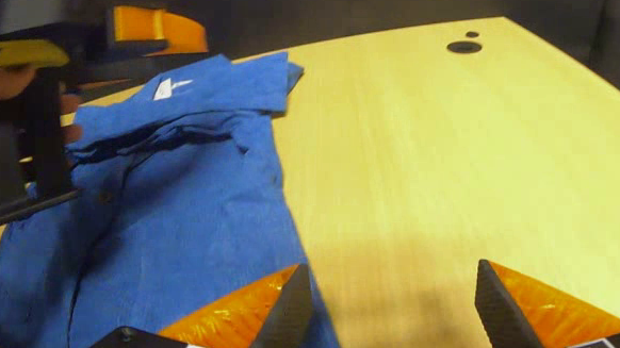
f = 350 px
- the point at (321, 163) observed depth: 323 millimetres
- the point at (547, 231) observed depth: 193 millimetres
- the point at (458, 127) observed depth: 310 millimetres
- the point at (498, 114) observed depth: 309 millimetres
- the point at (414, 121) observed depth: 336 millimetres
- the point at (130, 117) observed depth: 493 millimetres
